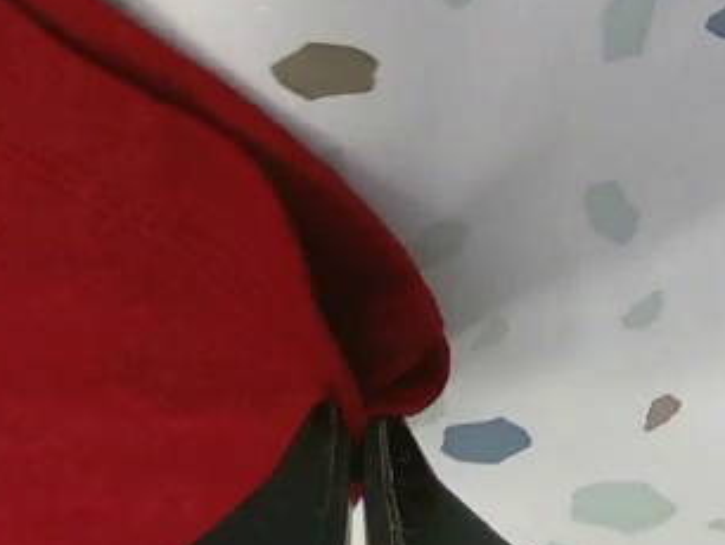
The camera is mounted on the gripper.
### Find the distance between the spot at pixel column 721, row 259 and the camera. (in mm) Roughly is fine. Just the number.
140

### Find the distance between the spot at pixel column 600, row 223 and the camera. (in mm) Roughly is fine. Just the number.
138

### Find the distance between the spot at pixel column 671, row 103 and the camera. (in mm) Roughly is fine. Just the number.
125

### Find the distance between the spot at pixel column 155, row 174 and the camera. (in mm) Roughly is fine. Just the number.
136

### Find the distance between the spot at pixel column 619, row 491 and the camera. (in mm) Roughly is fine. Just the number.
173

### Find the distance between the spot at pixel column 285, row 20 and the camera. (in mm) Roughly is fine. Just the number.
123

